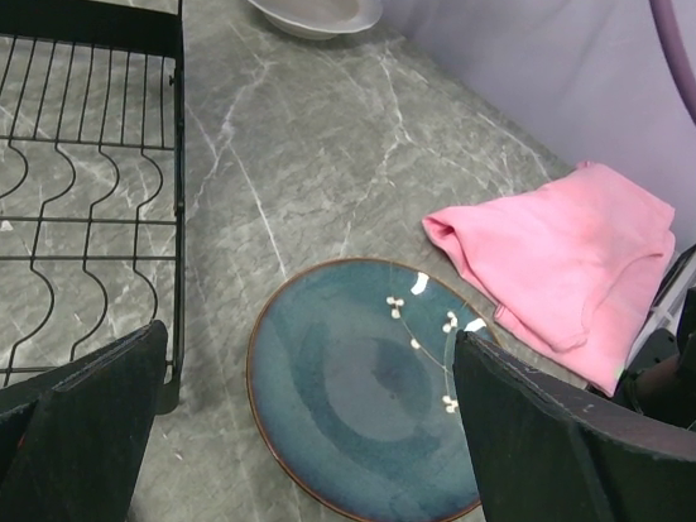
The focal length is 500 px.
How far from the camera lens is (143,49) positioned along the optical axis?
523 millimetres

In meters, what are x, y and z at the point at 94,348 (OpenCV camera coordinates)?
(-0.182, 0.062, 0.343)

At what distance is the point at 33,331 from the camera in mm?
334

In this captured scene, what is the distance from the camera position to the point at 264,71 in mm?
607

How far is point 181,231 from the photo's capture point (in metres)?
0.368

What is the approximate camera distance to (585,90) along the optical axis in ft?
2.114

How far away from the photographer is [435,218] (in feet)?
1.623

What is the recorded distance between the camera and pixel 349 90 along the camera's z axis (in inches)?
24.94

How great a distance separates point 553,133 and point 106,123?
562mm

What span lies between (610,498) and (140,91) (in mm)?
560

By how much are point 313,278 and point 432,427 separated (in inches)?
5.91

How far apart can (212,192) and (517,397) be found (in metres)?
0.414

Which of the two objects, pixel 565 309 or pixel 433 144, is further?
pixel 433 144

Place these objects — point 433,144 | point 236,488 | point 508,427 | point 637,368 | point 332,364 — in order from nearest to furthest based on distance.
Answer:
1. point 508,427
2. point 236,488
3. point 332,364
4. point 637,368
5. point 433,144

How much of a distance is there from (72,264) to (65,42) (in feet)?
0.892

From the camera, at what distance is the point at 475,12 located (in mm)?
699

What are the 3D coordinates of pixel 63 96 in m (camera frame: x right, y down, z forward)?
(-0.283, -0.164, 0.484)

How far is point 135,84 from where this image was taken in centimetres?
52.3

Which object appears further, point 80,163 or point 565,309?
point 565,309

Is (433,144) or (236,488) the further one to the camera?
(433,144)

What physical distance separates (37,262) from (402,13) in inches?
25.40

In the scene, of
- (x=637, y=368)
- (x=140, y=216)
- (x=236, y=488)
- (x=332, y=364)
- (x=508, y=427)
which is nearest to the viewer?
(x=508, y=427)

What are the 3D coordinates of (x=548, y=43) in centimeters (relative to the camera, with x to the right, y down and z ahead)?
(25.8, -27.9, 65.1)
